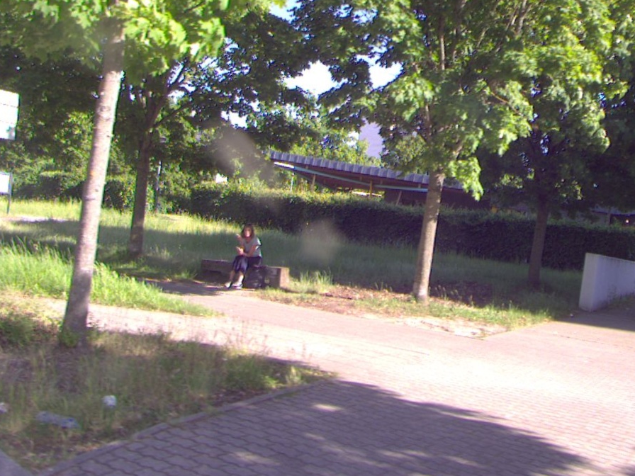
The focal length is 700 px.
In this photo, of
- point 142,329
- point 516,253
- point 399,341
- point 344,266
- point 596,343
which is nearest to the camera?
point 142,329

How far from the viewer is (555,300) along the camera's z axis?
15.6 m

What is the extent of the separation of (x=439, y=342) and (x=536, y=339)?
2.10m

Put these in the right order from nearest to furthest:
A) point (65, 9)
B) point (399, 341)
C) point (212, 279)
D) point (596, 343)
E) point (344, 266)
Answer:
point (65, 9)
point (399, 341)
point (596, 343)
point (212, 279)
point (344, 266)

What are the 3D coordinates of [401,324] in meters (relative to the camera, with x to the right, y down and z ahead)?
(1.40, 1.37, 11.44)

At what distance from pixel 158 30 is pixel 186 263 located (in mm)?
10485

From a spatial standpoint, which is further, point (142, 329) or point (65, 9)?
point (142, 329)

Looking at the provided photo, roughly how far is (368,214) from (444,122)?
19657 millimetres

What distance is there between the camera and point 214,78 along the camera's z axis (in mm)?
17317

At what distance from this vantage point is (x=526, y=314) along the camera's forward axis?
13883mm

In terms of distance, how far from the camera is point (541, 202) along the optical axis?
18.8 meters

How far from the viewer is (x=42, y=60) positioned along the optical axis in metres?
7.17

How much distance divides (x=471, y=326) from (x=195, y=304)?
15.5 feet

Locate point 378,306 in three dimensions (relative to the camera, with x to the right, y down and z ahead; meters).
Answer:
(1.11, 1.19, 12.55)

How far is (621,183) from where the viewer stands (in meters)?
17.9

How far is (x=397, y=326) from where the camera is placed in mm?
10598

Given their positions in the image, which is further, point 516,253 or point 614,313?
point 516,253

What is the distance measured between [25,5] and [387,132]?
29.6 ft

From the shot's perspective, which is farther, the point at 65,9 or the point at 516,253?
the point at 516,253

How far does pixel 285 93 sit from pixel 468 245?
14.0 metres

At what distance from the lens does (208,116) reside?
15785 millimetres

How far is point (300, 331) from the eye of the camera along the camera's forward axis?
31.1ft

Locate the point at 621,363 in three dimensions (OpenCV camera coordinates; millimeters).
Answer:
(4167, 1660, 9142)
